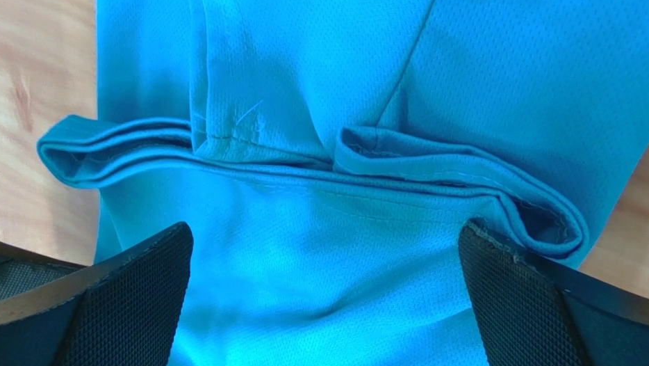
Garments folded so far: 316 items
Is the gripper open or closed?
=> The gripper is open.
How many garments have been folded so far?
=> 316 items have been folded so far.
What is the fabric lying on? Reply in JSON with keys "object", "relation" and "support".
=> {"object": "blue fabric", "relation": "on", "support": "wooden surface"}
please estimate depth for the spot at [309, 163]
Give it in cm. No need to be exact.
=> 16cm
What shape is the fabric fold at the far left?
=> It is a rounded loop.
Find the distance between the spot at [309, 163] and the spot at [268, 315]. Give it in cm. No need to be exact.
=> 7cm
